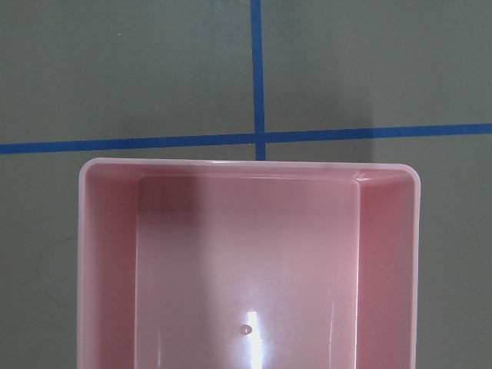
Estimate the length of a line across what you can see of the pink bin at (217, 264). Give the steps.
Real size: about 24.2 cm
Edge pixels: (79, 263), (416, 267)
Size in the image = sqrt((416 - 79)^2 + (267 - 263)^2) = 337 px
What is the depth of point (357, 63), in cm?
35.0
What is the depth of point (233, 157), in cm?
35.4
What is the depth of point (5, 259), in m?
0.359
